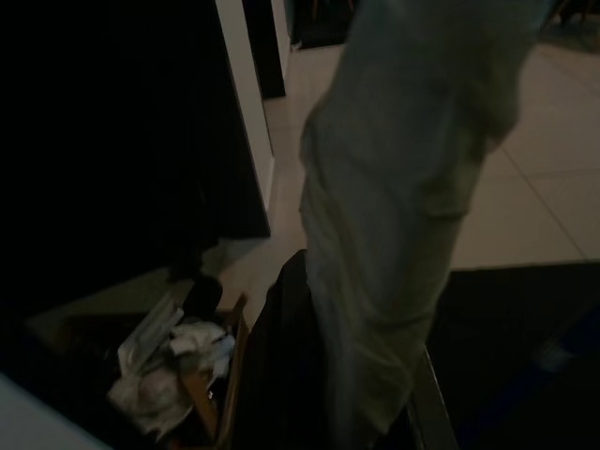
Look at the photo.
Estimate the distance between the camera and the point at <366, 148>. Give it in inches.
around 2.1 in
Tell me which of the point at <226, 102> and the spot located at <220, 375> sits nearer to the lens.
the spot located at <220, 375>
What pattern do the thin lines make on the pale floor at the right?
The thin lines divide the floor into large tiles.
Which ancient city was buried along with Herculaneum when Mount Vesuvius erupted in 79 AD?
The Roman city of Pompeii was buried in that eruption.
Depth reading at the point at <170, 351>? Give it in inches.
around 29.0 in
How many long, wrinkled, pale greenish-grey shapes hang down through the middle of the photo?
There is one.
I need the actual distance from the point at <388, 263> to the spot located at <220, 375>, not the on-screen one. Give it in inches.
around 30.0 in
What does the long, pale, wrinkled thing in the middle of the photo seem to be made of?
It seems to be made of fabric.
